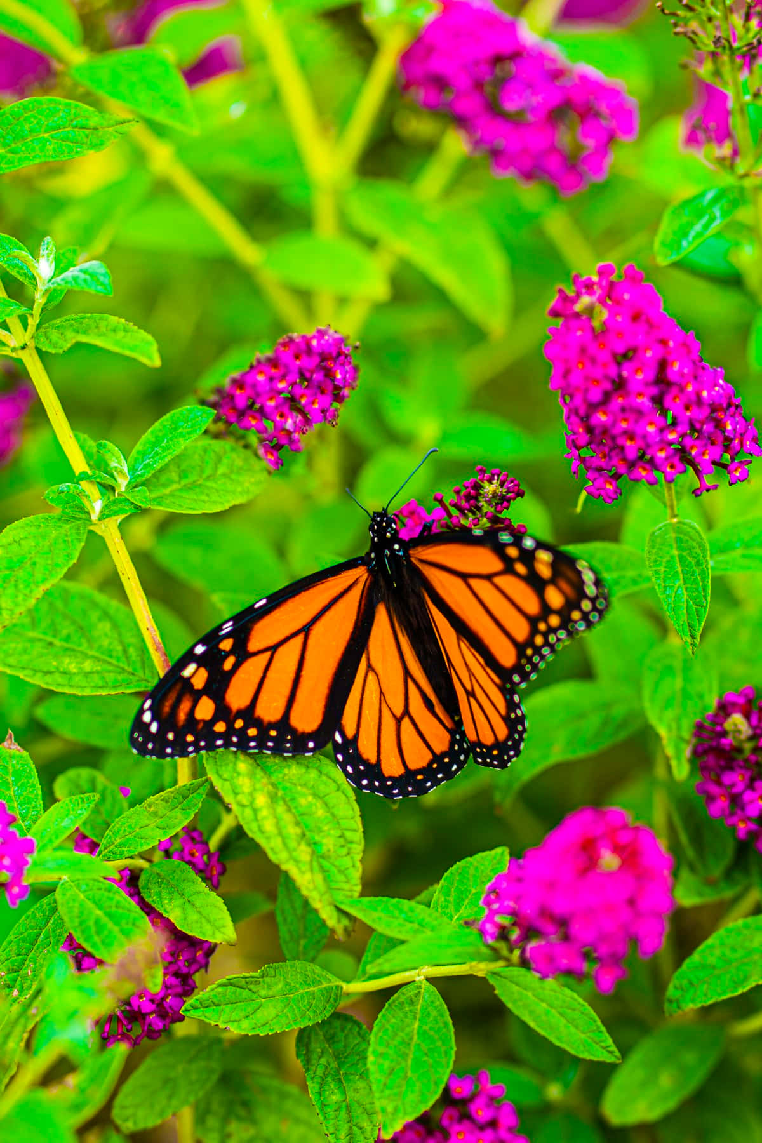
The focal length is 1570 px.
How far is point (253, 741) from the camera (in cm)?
28.8
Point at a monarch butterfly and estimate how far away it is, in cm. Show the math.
Location: (381, 661)
Edges: (130, 736), (603, 595)
Apparent span = sqrt((603 - 130)^2 + (736 - 595)^2) = 494 px
Physical span ≈ 9.6 cm
Depth = focal length * physical span / apparent span = 1570 * 9.6 / 494 = 30.5 cm
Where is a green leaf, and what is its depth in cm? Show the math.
Location: (298, 821)
Edges: (223, 750), (358, 894)
Apparent span = sqrt((358 - 223)^2 + (894 - 750)^2) = 197 px
Physical span ≈ 3.5 cm
Depth = focal length * physical span / apparent span = 1570 * 3.5 / 197 = 27.9 cm
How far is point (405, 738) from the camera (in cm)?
30.9
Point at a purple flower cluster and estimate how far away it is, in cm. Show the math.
Location: (174, 949)
Edges: (133, 1047), (183, 830)
Apparent span = sqrt((183 - 133)^2 + (1047 - 830)^2) = 223 px
Physical span ≈ 4.1 cm
Depth = focal length * physical span / apparent span = 1570 * 4.1 / 223 = 28.9 cm
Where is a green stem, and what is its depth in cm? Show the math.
Location: (425, 975)
Edges: (344, 988), (507, 961)
Apparent span = sqrt((507 - 344)^2 + (988 - 961)^2) = 165 px
Physical span ≈ 2.9 cm
Depth = focal length * physical span / apparent span = 1570 * 2.9 / 165 = 27.6 cm
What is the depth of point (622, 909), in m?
0.24
